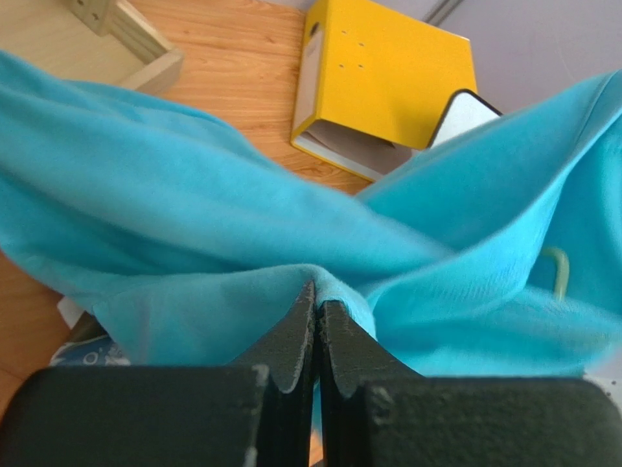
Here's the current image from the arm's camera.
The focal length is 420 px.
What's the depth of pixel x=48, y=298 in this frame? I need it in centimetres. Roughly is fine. 40
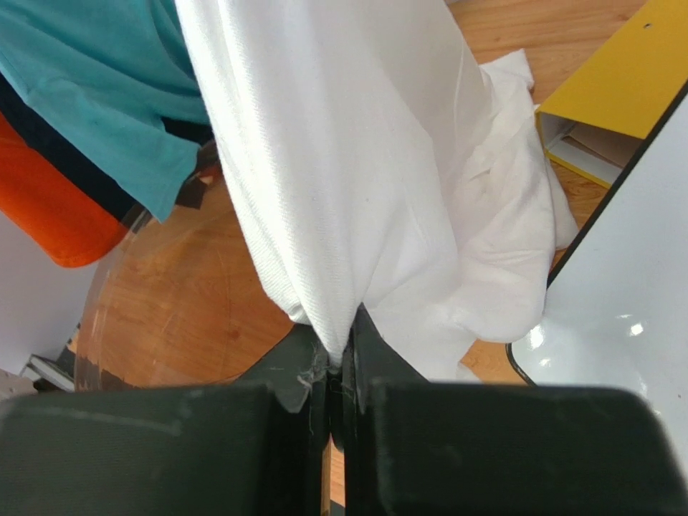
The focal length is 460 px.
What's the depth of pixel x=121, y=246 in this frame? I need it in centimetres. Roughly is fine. 65
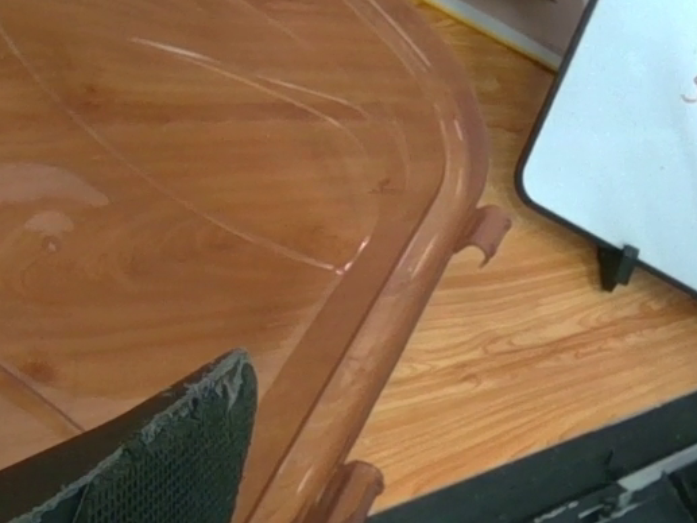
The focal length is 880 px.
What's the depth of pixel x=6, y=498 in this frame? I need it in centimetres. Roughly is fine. 9
